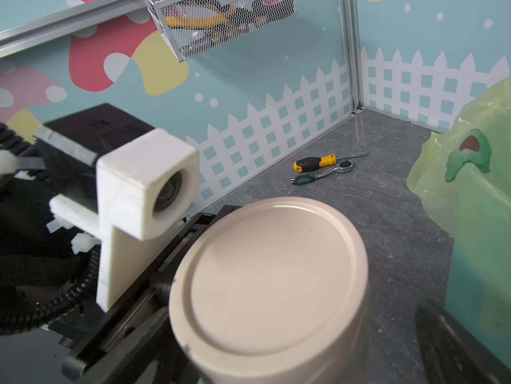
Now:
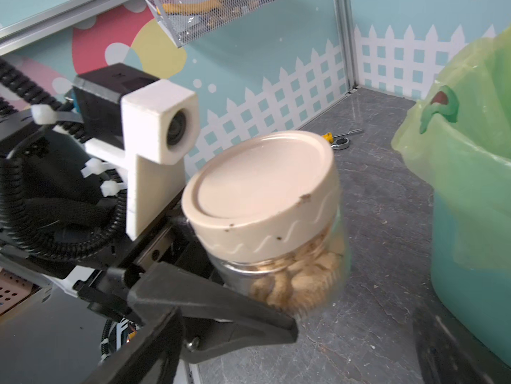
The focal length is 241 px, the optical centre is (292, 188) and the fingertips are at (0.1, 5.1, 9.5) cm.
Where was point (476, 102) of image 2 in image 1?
[510, 148]
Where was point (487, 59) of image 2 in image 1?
out of view
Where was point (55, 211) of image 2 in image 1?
[6, 273]
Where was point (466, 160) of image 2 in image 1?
[507, 224]
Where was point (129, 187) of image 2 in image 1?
[102, 257]
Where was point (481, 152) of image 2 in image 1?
out of view
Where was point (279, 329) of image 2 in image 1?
out of view
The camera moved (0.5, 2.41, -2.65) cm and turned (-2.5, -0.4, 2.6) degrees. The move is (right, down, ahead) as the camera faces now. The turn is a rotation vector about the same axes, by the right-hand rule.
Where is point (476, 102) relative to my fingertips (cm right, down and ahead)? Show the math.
Same point in image 1: (510, 148)
Lens distortion: small
Without the rotation = (510, 148) rotated by (2.5, 0.4, -2.6) degrees = (513, 127)
Disparity in x = 513 - 476 = 37 px
Pixels from centre = 513 - 292 = 221 px
Depth = (focal length * move right - pixels from centre * move ahead) / disparity = (241 * 0.5 - 221 * (-2.65)) / 37 = (120.5 - (-585.65)) / 37 = 706.15 / 37 = 19.1 cm
Right of the camera ≈ 14.7 cm
Down from the camera ≈ -6.3 cm
Offset = (right, down, depth) - fingertips = (14.7, -6.3, 19.1) - (0.1, 5.1, 9.5) = (14.6, -11.4, 9.6) cm
Is that point where the fingertips would close? no
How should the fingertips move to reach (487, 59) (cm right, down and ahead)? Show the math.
Same point in image 1: out of view, so can't triangulate
Estimated depth ≈ 20.3 cm
Right of the camera ≈ 16.5 cm
Down from the camera ≈ -10.1 cm
Offset = (right, down, depth) - fingertips = (16.5, -10.1, 20.3) - (0.1, 5.1, 9.5) = (16.4, -15.2, 10.8) cm
Is that point where the fingertips would close? no
